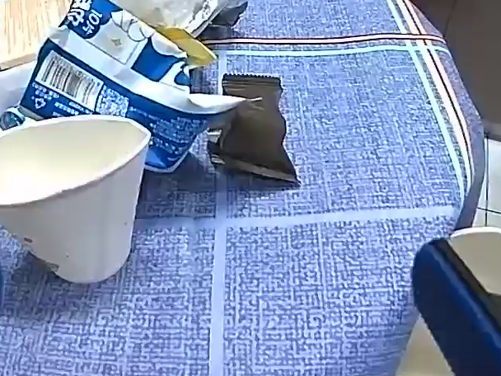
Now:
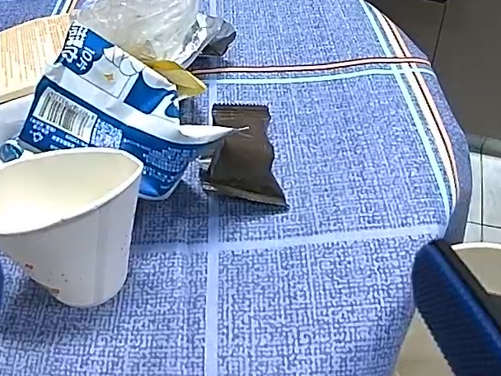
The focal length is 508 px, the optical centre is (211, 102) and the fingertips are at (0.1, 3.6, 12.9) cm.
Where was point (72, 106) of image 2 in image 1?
[77, 72]
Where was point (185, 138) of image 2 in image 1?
[195, 108]
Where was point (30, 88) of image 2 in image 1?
[34, 54]
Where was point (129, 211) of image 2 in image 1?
[134, 183]
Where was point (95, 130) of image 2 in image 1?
[100, 97]
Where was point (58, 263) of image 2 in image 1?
[59, 237]
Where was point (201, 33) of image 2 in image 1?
[212, 2]
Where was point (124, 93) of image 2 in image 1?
[132, 59]
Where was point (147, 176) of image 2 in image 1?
[154, 146]
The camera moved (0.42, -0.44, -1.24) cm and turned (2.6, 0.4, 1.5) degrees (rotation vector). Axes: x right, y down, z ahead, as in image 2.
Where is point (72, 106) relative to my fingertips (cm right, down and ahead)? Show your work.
Match in image 1: (77, 72)
Lens distortion: small
Without the rotation = (77, 72) rotated by (-2.6, -0.4, -1.5) degrees = (73, 99)
Parallax in y = 99 - 106 = -7 px, too small to triangulate
Estimated depth ≈ 25.2 cm
Right of the camera ≈ -7.1 cm
Down from the camera ≈ 0.2 cm
From the fingertips = (right, down, depth) - fingertips = (-7.1, 0.2, 25.2) - (0.1, 3.6, 12.9) = (-7.2, -3.4, 12.3) cm
Between the fingers? no
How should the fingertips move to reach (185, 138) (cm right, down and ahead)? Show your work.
Match in image 1: (195, 108)
Lens distortion: small
Without the rotation = (195, 108) rotated by (-2.6, -0.4, -1.5) degrees = (192, 132)
Parallax in x = 192 - 185 = 7 px, too small to triangulate
Estimated depth ≈ 25.4 cm
Right of the camera = (x - centre x) × depth / focal length = (185 - 211) × 25.4 / 508 = -1.3 cm
Down from the camera = (y - centre y) × depth / focal length = (138 - 102) × 25.4 / 508 = 1.8 cm
From the fingertips = (right, down, depth) - fingertips = (-1.3, 1.8, 25.4) - (0.1, 3.6, 12.9) = (-1.4, -1.8, 12.5) cm
Between the fingers? no
